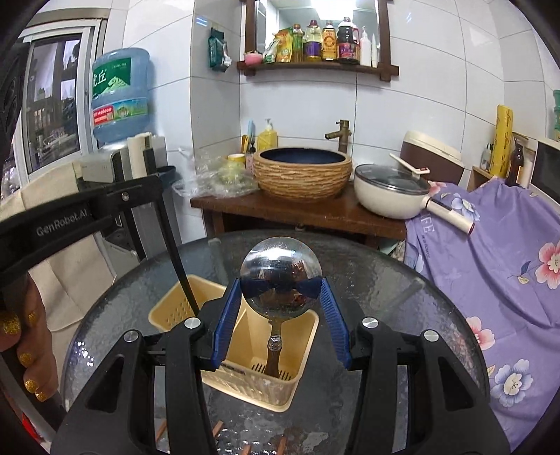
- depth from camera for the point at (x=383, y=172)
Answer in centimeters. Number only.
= 68.3
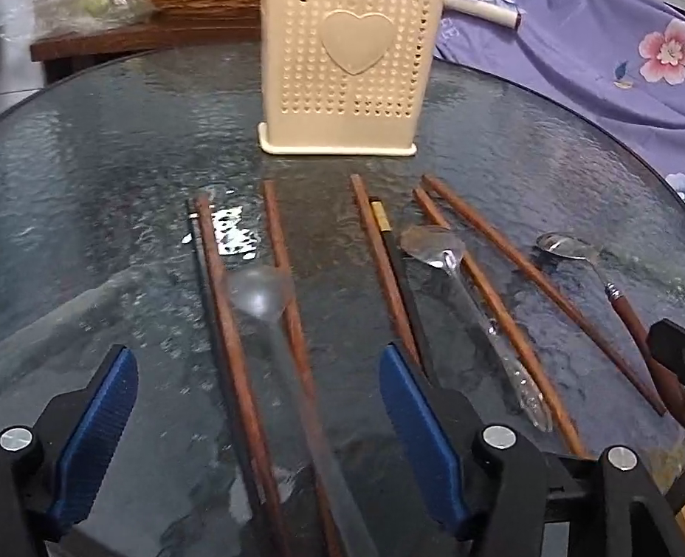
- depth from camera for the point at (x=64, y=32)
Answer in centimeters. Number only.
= 66.9
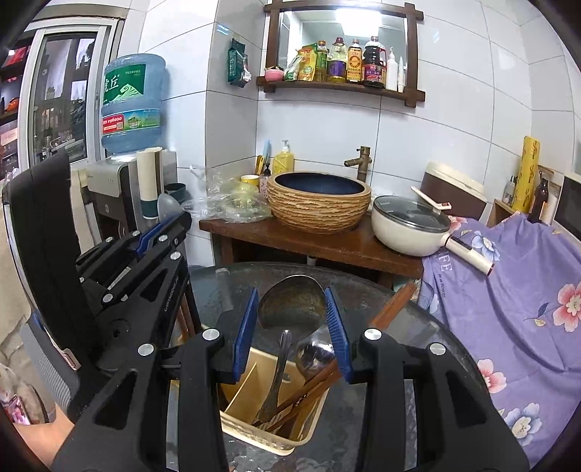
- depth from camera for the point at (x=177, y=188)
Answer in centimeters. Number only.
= 77.1
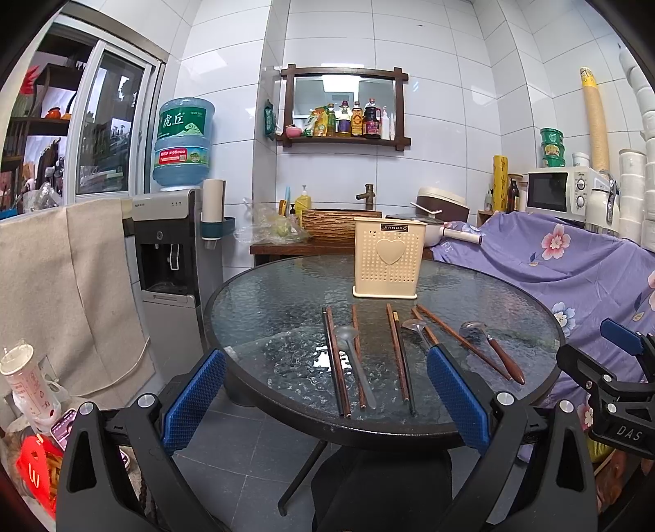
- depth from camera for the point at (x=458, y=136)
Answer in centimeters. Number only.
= 125.6
